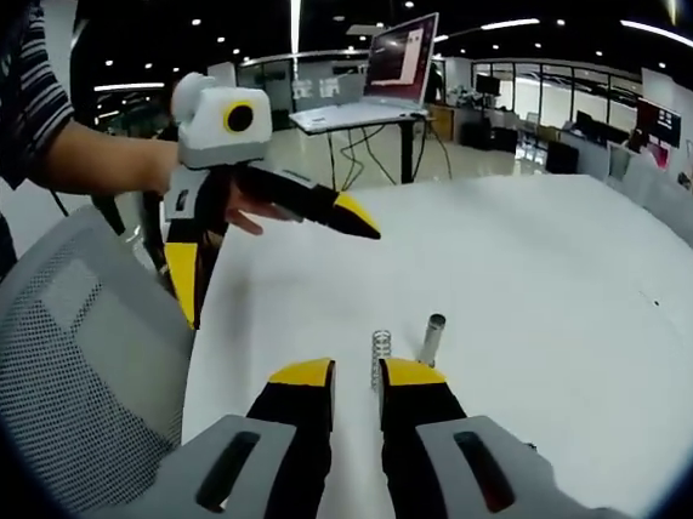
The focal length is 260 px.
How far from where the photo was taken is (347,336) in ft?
0.723

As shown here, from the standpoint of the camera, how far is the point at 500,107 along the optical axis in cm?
376.4

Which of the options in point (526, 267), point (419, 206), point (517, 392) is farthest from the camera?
point (419, 206)

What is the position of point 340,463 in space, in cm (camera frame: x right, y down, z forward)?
(-0.4, 13.4, 12.9)

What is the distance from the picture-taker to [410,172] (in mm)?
762

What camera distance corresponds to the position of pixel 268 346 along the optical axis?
0.705 feet

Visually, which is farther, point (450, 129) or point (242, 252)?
point (450, 129)

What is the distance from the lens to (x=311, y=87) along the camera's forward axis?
4012 millimetres

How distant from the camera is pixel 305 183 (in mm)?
209

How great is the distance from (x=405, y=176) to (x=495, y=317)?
0.628 meters

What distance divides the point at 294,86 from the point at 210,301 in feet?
16.467

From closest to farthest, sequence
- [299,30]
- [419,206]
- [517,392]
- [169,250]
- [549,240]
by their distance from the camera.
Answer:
1. [169,250]
2. [517,392]
3. [549,240]
4. [419,206]
5. [299,30]

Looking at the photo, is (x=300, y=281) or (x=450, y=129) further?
(x=450, y=129)

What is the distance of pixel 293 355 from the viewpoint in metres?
0.206

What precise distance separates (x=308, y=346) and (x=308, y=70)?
518.2 cm

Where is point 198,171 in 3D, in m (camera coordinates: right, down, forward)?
(-0.113, -0.066, 0.164)

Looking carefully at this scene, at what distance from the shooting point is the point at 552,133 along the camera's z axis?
3031 mm

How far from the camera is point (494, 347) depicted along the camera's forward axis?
7.48 inches

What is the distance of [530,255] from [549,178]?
19.66 inches

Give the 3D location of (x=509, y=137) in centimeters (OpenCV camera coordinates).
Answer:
(303.2, -224.1, 369.0)

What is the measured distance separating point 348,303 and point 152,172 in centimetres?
24.0

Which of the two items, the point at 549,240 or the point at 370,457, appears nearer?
the point at 370,457

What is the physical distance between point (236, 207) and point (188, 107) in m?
0.112
